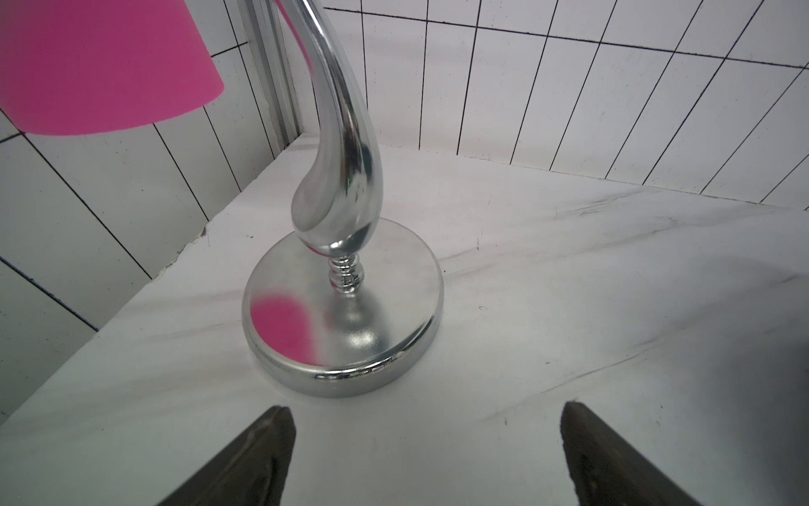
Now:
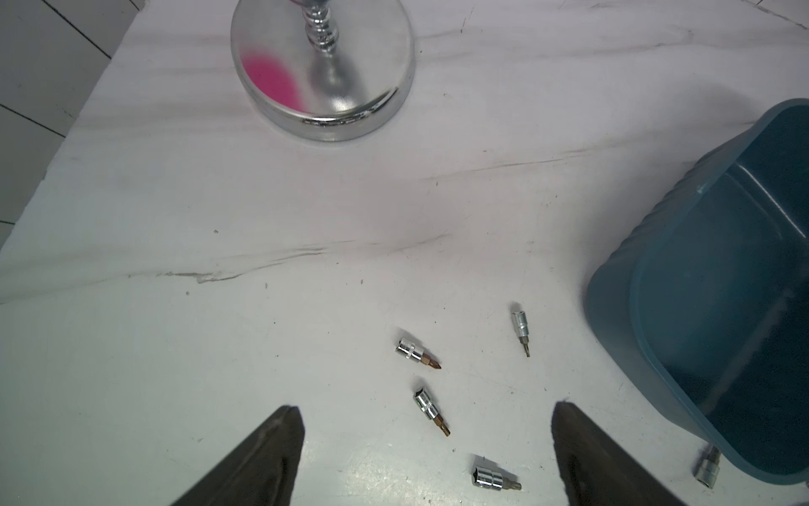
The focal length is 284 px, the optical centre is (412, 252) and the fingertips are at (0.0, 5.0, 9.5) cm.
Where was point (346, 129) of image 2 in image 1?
[373, 377]
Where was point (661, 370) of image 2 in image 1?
out of view
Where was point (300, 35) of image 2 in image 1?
[322, 280]
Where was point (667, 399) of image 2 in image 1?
out of view
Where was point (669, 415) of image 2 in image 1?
out of view
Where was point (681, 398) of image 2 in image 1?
out of view
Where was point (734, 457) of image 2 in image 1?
out of view
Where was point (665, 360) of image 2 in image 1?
out of view
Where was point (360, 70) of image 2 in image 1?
[384, 304]
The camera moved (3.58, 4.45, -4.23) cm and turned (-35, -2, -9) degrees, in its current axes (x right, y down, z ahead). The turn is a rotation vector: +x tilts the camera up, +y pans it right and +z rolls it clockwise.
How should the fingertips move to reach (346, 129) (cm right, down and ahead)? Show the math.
Same point in image 1: (373, 377)
Lens distortion: small, but non-square pixels can throw off triangulation
Estimated depth ≈ 22.9 cm
Right of the camera ≈ -5.3 cm
Down from the camera ≈ -9.3 cm
From the fingertips = (right, down, depth) - fingertips = (-5.3, -9.3, 22.9) - (0.0, 5.0, 9.5) = (-5.3, -14.3, 13.4) cm
Between the fingers? no
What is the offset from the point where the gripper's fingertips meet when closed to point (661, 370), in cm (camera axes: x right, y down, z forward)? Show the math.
Same point in image 1: out of view, so can't triangulate
Estimated depth ≈ 17.3 cm
Right of the camera ≈ 15.2 cm
Down from the camera ≈ 6.7 cm
From the fingertips = (right, down, depth) - fingertips = (15.2, 6.7, 17.3) - (0.0, 5.0, 9.5) = (15.2, 1.7, 7.8) cm
Between the fingers? no
